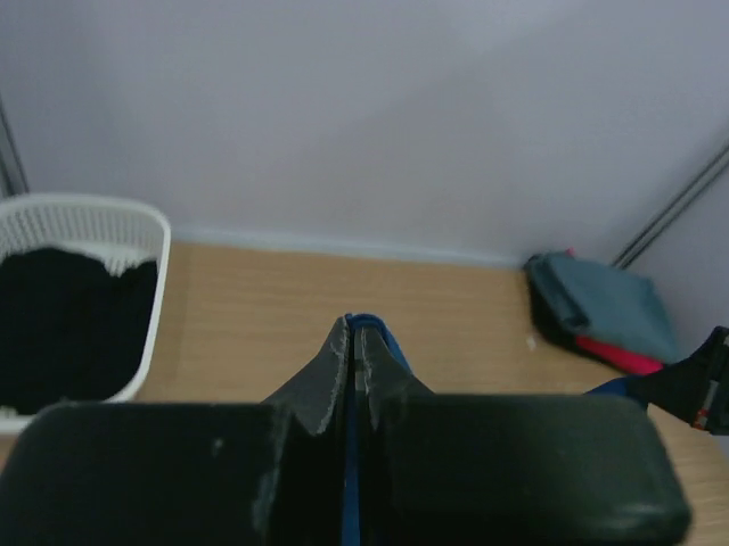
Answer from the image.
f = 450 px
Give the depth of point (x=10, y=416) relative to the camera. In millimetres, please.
~498 millimetres.

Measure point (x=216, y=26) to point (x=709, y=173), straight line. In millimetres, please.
~906 millimetres.

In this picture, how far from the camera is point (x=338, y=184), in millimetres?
~767 millimetres.

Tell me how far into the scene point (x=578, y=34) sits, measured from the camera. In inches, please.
~24.9 inches.

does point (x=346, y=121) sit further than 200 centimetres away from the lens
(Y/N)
N.

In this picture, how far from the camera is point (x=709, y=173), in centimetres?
~85.2 centimetres.

